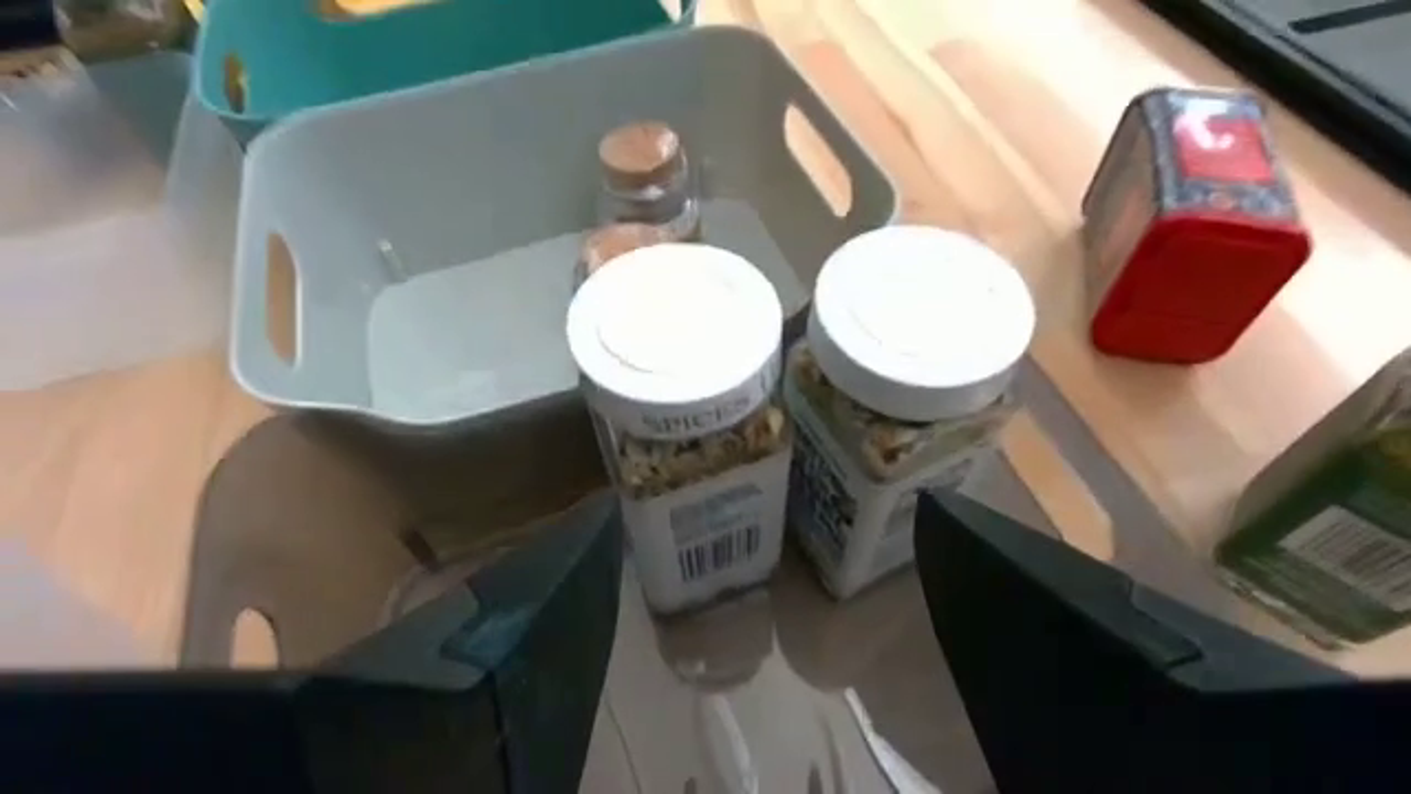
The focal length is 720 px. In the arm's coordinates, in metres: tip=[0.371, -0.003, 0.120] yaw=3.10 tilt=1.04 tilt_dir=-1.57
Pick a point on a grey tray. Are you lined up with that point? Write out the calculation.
Grey tray: pixel (334, 331)
Where the gripper would land, going straight down: (775, 727)
Gap right in the image ~ -0.153 m
Gap up in the image ~ 0.129 m
Image right, in the arm's axes = (cos(yaw), sin(yaw)) = (cos(3.10), sin(3.10)) = (-0.999, 0.042)
Image up, in the arm's axes = (-sin(yaw), cos(yaw)) = (-0.042, -0.999)
Move = gap right * image right + gap up * image up = -0.153 * (-0.999, 0.042) + 0.129 * (-0.042, -0.999) = (0.147, -0.135) m
Target = tip + move = (0.371, -0.003) + (0.147, -0.135) = (0.518, -0.138) m
Distance to move = sqrt(0.147**2 + (-0.135)**2) = 0.200 m
Lined up (within 0.02 m)? 0.200 >= 0.02, so no
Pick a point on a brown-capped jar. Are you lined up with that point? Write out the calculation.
Brown-capped jar: pixel (642, 173)
Where the gripper would land, going straight down: (775, 727)
Gap right in the image ~ -0.036 m
Gap up in the image ~ 0.170 m
Image right, in the arm's axes = (cos(yaw), sin(yaw)) = (cos(3.10), sin(3.10)) = (-0.999, 0.042)
Image up, in the arm's axes = (-sin(yaw), cos(yaw)) = (-0.042, -0.999)
Move = gap right * image right + gap up * image up = -0.036 * (-0.999, 0.042) + 0.170 * (-0.042, -0.999) = (0.029, -0.171) m
Target = tip + move = (0.371, -0.003) + (0.029, -0.171) = (0.400, -0.174) m
Distance to move = sqrt(0.029**2 + (-0.171)**2) = 0.173 m
Lined up (within 0.02 m)? 0.173 >= 0.02, so no
